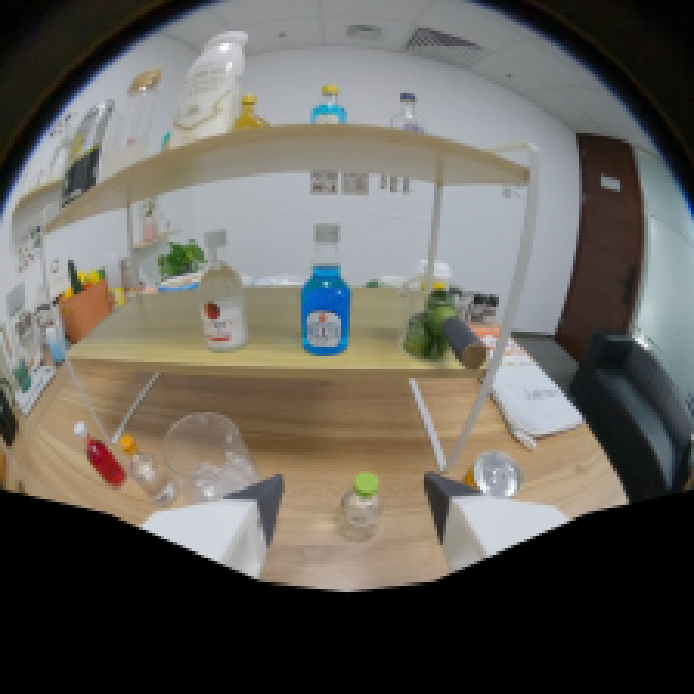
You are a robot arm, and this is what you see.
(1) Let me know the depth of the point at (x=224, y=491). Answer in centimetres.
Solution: 14.8 cm
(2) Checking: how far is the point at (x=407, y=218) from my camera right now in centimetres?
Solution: 179.2 cm
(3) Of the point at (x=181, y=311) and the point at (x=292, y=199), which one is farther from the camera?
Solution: The point at (x=292, y=199)
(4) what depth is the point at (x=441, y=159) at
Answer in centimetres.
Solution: 14.7 cm
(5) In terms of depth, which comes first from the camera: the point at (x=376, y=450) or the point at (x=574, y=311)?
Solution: The point at (x=376, y=450)
